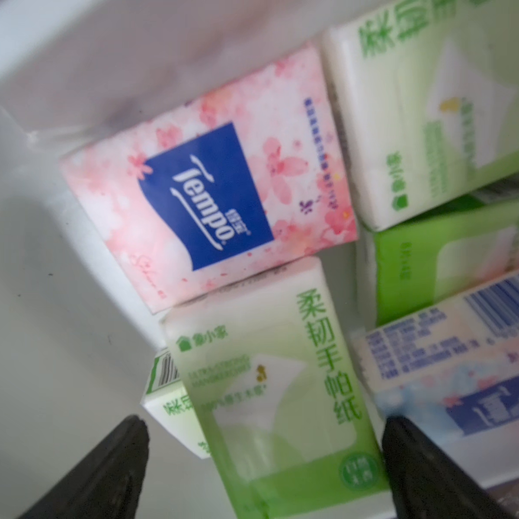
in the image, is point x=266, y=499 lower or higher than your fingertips lower
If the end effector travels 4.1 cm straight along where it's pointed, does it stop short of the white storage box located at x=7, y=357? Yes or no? no
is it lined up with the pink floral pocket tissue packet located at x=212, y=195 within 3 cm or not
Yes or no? no
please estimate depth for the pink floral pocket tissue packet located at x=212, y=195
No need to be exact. 8 cm
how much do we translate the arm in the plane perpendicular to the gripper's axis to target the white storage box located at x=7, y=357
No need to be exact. left: 10 cm, up: 1 cm
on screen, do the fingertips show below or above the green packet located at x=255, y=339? below
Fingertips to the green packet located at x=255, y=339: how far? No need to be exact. 3 cm
